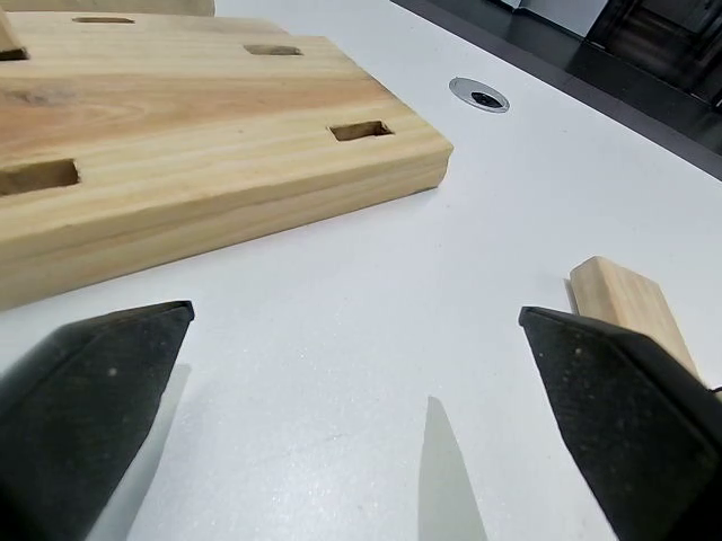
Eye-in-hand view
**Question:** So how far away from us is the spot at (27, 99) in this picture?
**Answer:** 5.5 in

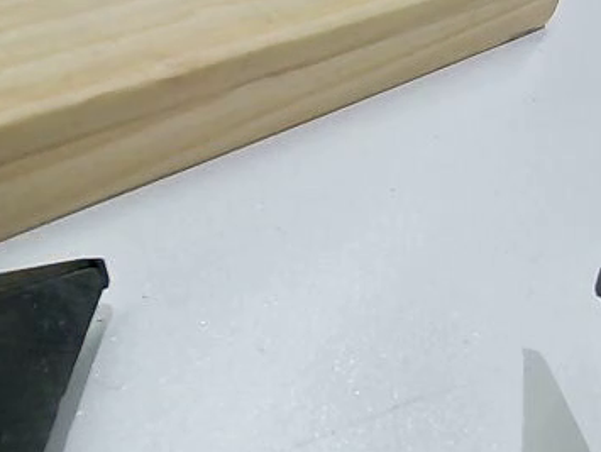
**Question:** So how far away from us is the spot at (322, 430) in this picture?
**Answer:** 3.8 in

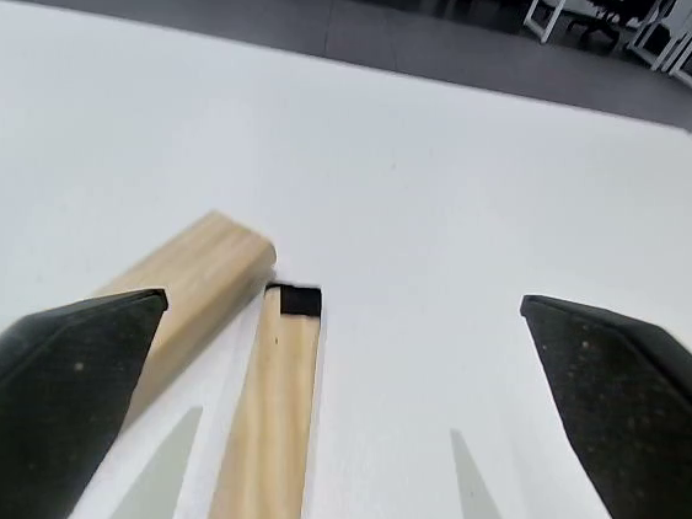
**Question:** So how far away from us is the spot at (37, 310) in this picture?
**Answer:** 5.5 in

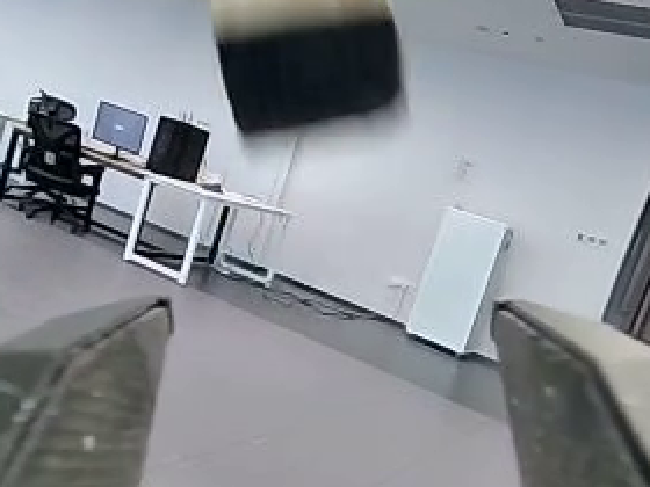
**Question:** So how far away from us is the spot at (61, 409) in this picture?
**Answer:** 2.7 in

